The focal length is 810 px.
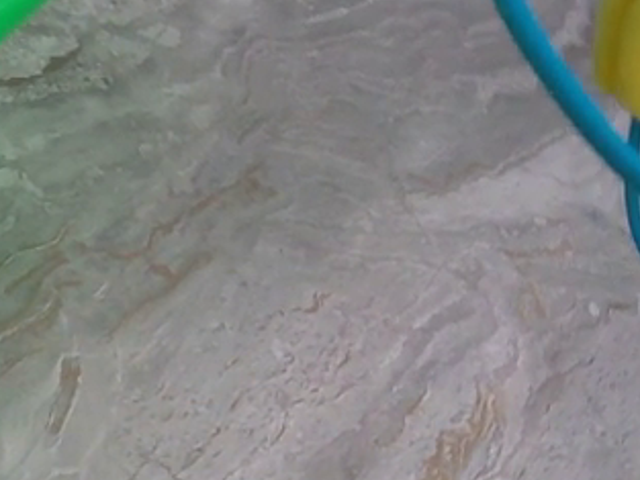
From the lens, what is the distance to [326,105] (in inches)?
12.65

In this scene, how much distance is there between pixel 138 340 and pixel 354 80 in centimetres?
15.1

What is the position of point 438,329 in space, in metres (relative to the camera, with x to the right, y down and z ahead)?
(0.041, 0.032, 0.287)

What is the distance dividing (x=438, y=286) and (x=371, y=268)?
1.06 inches

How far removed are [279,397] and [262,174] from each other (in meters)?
0.084

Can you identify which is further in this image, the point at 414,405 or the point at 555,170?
the point at 555,170

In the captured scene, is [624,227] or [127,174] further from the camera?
[624,227]

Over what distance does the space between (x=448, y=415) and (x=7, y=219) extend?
0.514ft

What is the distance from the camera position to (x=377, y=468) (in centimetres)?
24.9

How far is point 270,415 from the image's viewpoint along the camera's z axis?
0.797ft

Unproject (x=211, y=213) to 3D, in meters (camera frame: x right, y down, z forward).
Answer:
(-0.037, -0.009, 0.273)

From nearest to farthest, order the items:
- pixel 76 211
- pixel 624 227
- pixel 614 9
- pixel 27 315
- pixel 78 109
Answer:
pixel 614 9 < pixel 27 315 < pixel 76 211 < pixel 78 109 < pixel 624 227

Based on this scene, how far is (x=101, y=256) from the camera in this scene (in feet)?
0.813

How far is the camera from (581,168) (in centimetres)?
36.4

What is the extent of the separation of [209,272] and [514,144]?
15.8cm

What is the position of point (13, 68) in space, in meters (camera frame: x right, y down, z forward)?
(-0.105, -0.059, 0.271)

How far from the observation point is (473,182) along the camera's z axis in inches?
13.06

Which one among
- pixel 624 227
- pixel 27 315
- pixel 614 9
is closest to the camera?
pixel 614 9

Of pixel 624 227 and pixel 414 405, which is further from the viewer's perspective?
pixel 624 227

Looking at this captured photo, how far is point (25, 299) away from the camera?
0.230 m

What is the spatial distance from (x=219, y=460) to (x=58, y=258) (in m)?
0.079

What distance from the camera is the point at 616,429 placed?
296mm

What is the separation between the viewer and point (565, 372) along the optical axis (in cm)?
30.1
